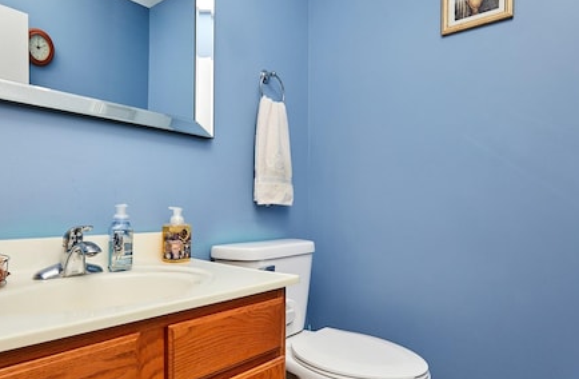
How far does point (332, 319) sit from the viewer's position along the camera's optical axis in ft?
5.49

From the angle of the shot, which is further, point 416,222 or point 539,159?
point 416,222

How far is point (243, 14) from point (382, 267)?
1.16 meters

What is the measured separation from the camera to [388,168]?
153cm

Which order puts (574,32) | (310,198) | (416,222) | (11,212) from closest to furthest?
(11,212)
(574,32)
(416,222)
(310,198)

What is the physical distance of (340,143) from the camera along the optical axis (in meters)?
1.69

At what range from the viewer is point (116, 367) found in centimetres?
57

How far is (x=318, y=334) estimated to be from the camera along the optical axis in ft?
4.33

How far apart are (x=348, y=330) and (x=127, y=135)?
1.19m

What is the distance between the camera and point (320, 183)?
1.75 m

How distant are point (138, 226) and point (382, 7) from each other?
130 cm

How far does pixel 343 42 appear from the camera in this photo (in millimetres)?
1709

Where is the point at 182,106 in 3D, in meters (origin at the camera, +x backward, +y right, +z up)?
(-1.26, -0.36, 0.27)

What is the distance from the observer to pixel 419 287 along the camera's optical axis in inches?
55.8

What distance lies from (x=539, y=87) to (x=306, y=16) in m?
1.08

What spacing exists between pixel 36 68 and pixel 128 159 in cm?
31

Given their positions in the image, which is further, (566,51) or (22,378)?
(566,51)

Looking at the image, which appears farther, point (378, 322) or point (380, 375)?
point (378, 322)

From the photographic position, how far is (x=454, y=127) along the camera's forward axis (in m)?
1.37

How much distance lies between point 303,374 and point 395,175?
0.84 m

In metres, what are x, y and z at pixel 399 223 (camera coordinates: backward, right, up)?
(-1.49, 0.45, -0.14)

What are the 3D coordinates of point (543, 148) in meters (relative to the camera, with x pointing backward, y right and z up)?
(-1.19, 0.82, 0.13)

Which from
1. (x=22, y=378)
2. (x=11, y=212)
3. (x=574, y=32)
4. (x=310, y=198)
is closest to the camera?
(x=22, y=378)
